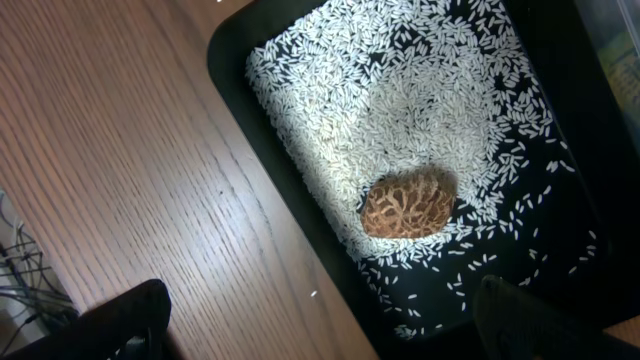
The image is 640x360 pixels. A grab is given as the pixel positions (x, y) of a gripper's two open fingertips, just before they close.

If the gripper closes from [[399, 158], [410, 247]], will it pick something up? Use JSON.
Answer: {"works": true}

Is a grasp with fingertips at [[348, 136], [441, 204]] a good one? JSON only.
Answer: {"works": false, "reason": "finger_hits_object"}

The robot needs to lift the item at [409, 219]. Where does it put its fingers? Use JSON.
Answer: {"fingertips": [[404, 159], [409, 244]]}

